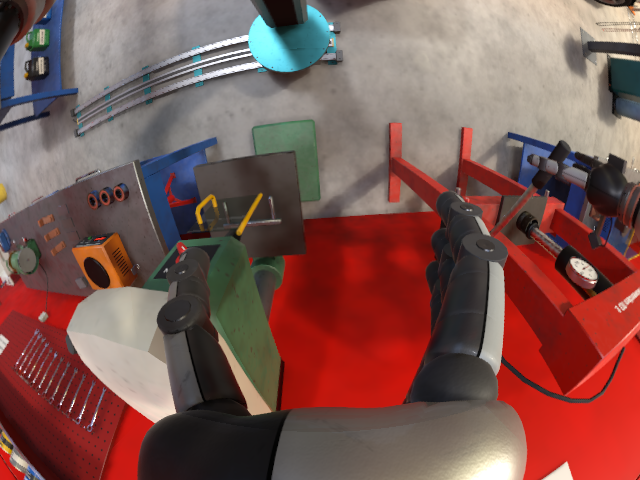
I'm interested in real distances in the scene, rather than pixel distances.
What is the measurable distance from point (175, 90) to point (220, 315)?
1.711 metres

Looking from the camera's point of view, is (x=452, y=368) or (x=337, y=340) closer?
(x=452, y=368)

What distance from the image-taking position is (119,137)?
4.456 ft

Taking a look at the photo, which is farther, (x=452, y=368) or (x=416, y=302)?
(x=416, y=302)

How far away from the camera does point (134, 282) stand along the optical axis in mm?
949

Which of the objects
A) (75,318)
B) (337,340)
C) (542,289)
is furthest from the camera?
(337,340)

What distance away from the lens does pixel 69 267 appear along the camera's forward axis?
0.913 meters

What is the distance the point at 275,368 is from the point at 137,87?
196.0 cm

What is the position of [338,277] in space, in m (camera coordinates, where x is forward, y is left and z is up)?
(1.171, -0.089, -0.181)

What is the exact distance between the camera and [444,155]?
1525 mm

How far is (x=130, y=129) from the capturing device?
1.342 metres

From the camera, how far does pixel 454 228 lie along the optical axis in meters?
0.089

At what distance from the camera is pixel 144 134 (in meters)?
1.378

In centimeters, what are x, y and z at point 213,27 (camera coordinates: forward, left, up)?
(104.8, 68.8, 137.3)

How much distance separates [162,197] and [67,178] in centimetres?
199.5

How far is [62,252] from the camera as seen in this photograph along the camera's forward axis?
0.859 meters

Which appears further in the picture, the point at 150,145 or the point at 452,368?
the point at 150,145

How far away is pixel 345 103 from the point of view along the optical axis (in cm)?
136.5

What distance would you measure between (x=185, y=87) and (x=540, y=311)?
2.034 metres

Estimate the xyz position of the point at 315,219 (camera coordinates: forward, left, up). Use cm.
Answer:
(174.9, 3.2, 14.7)

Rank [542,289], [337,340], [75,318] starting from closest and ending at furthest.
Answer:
1. [75,318]
2. [542,289]
3. [337,340]

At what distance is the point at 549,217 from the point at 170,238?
1700mm

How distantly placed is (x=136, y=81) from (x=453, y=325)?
2125mm
